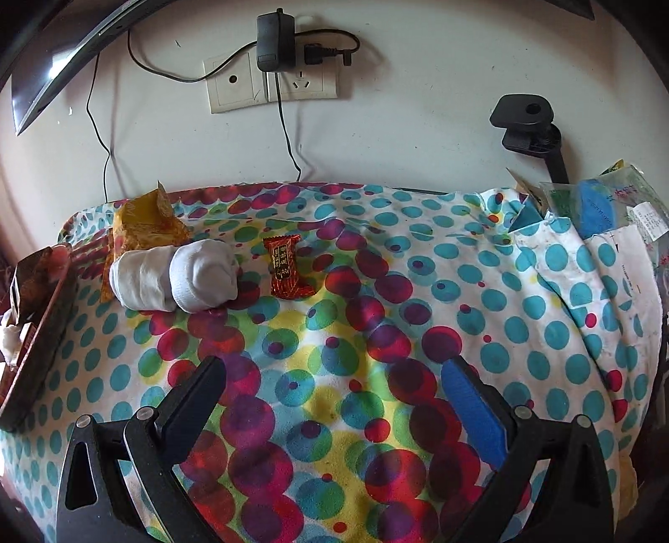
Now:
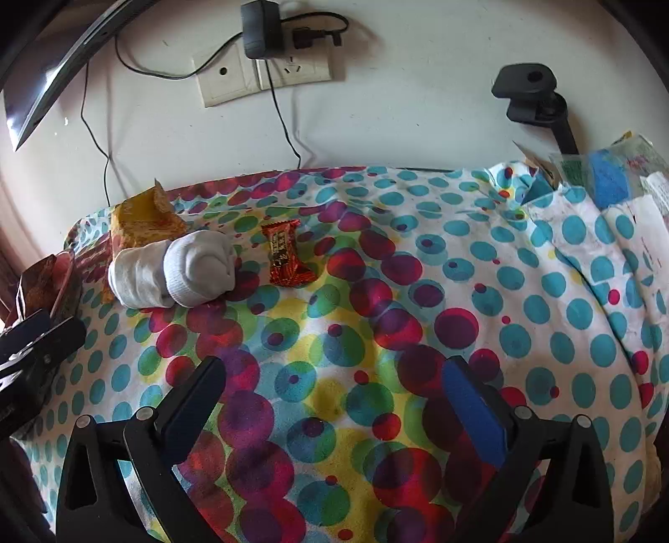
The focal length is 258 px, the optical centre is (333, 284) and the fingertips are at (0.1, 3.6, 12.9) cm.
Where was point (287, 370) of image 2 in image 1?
[287, 377]
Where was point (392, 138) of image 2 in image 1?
[391, 159]
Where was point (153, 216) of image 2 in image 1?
[156, 220]
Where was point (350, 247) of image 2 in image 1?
[347, 265]
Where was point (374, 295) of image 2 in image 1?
[368, 311]
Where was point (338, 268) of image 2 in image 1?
[335, 285]
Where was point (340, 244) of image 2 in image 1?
[338, 261]
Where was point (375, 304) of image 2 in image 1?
[369, 319]
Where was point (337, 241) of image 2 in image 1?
[335, 258]
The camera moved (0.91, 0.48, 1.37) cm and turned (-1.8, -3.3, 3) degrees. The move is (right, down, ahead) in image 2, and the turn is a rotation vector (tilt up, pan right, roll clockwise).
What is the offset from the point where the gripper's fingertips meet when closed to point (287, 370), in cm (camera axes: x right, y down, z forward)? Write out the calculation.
Match in image 1: (287, 377)
Lens distortion: small
Corrected for the turn = (287, 377) rotated by (1.8, 3.3, -3) degrees = (307, 369)
Shift in x = 307 - 287 = 20 px
Pixels from centre = 307 - 333 = -26 px
Depth = (focal length * move right - pixels from centre * move ahead) / shift = (258 * 0.91 - (-26) * 1.37) / 20 = (234.78 - (-35.62)) / 20 = 270.4 / 20 = 13.5 cm
Right of the camera: about -2.6 cm
Down from the camera: about 4.8 cm
Offset = (right, down, depth) - fingertips = (-2.6, 4.8, 13.5) - (0.1, 3.6, 12.9) = (-2.7, 1.2, 0.6) cm
If I closed now, would that point be between the fingertips? maybe
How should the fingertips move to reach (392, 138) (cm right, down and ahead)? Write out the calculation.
Match in image 1: (391, 159)
Lens distortion: too large to triangulate
Depth: about 27.2 cm
Right of the camera: about 7.2 cm
Down from the camera: about -17.7 cm
Offset = (right, down, depth) - fingertips = (7.2, -17.7, 27.2) - (0.1, 3.6, 12.9) = (7.1, -21.3, 14.3) cm
If I closed now, would that point be between the fingertips? no
